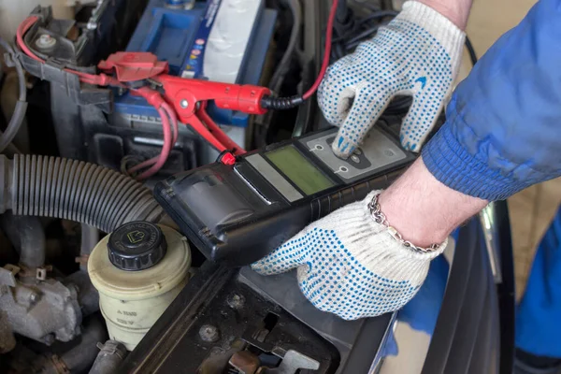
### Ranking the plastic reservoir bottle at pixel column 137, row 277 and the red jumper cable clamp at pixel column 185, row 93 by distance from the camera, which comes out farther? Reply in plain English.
The red jumper cable clamp.

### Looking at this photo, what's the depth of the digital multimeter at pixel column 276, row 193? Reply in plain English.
I'd estimate 80.7 centimeters.

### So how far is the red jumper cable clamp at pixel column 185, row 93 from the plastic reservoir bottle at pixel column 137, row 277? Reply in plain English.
~23.4 centimeters

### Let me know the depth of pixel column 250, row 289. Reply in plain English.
Depth: 80.4 centimeters.

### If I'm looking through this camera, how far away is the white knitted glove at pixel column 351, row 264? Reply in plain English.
About 76.3 centimeters from the camera.

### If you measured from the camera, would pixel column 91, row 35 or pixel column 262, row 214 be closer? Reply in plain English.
Pixel column 262, row 214.

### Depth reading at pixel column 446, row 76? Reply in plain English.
It's roughly 93.4 centimeters from the lens.

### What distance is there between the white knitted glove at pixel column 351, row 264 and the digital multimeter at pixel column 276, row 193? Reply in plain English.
Straight line: 9.9 centimeters.

